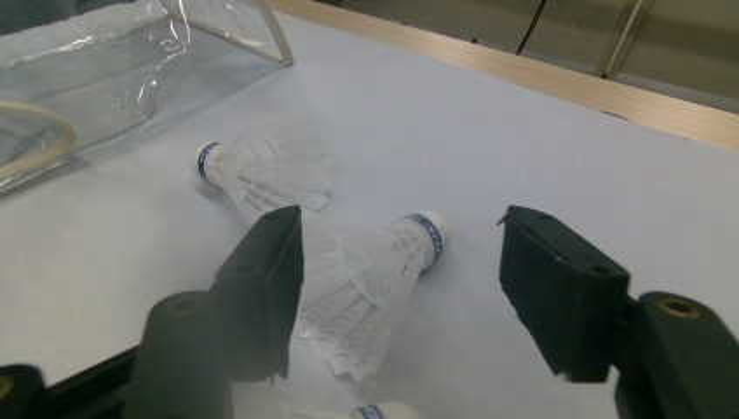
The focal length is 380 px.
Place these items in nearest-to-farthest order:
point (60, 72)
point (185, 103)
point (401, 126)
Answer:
point (401, 126), point (185, 103), point (60, 72)

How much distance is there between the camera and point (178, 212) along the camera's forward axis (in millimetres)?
213

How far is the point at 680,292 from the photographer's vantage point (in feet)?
0.571

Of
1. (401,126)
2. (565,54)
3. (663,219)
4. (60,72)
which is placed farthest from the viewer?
(565,54)

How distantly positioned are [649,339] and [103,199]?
0.258 m

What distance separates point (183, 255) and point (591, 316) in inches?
7.18

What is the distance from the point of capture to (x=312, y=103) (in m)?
0.292

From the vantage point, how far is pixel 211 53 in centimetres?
35.5

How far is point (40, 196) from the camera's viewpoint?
0.732 feet

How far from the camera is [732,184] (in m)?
0.224

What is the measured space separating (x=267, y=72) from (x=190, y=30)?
0.437 ft

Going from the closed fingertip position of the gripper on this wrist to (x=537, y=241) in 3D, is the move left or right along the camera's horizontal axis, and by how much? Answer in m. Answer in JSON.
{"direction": "right", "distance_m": 0.028}

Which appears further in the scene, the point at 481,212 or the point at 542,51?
the point at 542,51

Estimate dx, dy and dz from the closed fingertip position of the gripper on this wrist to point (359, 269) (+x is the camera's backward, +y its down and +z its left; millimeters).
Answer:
(-70, 20, 13)

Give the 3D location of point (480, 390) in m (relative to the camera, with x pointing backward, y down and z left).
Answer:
(-0.145, 0.069, -0.043)

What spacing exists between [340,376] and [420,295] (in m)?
0.051

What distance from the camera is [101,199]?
221mm

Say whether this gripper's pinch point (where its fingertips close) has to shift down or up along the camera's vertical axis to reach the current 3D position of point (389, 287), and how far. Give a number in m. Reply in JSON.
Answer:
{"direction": "down", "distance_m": 0.027}

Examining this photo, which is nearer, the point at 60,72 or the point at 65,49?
the point at 60,72

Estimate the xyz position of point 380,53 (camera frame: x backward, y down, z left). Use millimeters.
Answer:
(-353, -147, -12)

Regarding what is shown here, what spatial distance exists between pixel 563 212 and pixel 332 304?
0.453 ft

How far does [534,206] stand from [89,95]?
34.4 cm

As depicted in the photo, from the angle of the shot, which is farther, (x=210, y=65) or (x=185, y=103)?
(x=210, y=65)

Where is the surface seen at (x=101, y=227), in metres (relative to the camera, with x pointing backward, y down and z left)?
(-0.205, 0.010, 0.146)

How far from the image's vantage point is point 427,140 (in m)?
0.258

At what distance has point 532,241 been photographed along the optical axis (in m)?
0.084

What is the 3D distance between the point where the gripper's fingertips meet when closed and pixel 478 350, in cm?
7.6
